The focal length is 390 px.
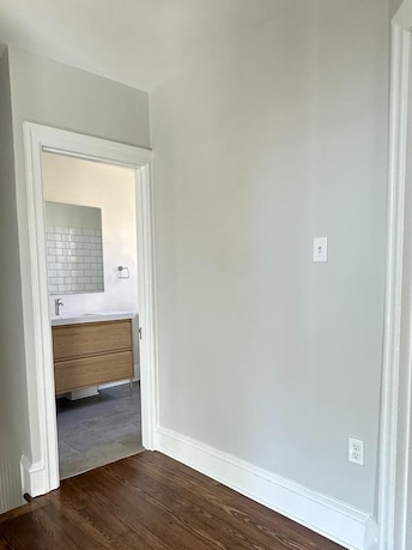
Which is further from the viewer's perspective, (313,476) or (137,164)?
(137,164)

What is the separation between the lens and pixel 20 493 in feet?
7.51

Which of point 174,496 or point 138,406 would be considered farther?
point 138,406

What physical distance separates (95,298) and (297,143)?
309 centimetres

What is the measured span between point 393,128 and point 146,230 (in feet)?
5.43

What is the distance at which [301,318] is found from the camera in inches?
74.9

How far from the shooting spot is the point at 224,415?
2269 mm

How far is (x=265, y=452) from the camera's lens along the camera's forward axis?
2050mm

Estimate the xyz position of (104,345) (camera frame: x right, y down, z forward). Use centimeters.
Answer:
(-102, 73, 374)

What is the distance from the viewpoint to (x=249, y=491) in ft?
6.88

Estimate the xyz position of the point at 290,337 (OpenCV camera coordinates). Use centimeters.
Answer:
(42, 33, 195)

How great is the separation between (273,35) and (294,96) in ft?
1.12

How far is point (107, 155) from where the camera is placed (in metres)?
2.52

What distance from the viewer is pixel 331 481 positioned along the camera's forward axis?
5.82 feet

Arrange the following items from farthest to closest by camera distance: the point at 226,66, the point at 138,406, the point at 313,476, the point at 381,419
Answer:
the point at 138,406 > the point at 226,66 > the point at 313,476 > the point at 381,419

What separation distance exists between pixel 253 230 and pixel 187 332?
32.3 inches

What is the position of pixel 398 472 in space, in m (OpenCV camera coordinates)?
(0.72, 0.76, 1.43)

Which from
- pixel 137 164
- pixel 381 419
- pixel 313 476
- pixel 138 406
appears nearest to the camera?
pixel 381 419

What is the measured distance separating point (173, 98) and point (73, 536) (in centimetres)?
257

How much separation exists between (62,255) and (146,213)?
5.81ft

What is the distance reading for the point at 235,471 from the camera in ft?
7.16

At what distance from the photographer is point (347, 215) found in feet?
5.72

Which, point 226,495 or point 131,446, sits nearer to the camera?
point 226,495
